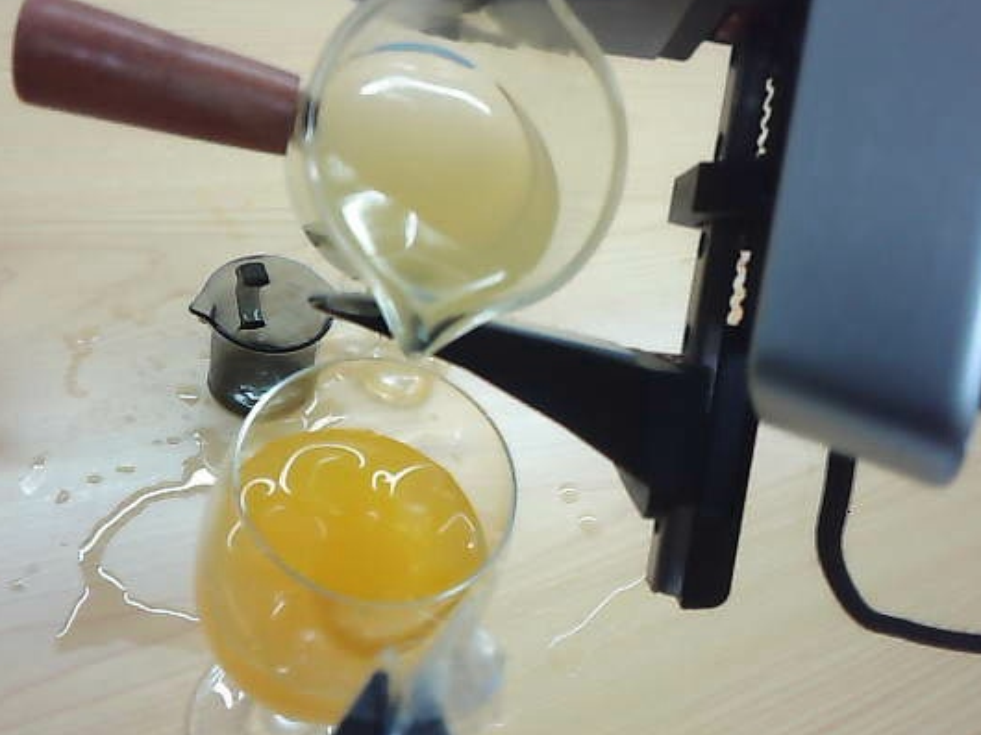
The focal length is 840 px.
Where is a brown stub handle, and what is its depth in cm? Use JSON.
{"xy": [86, 62], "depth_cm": 13.8}
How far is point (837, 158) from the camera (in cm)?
8.2
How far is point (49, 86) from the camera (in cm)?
13.8
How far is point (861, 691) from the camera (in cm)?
42.2
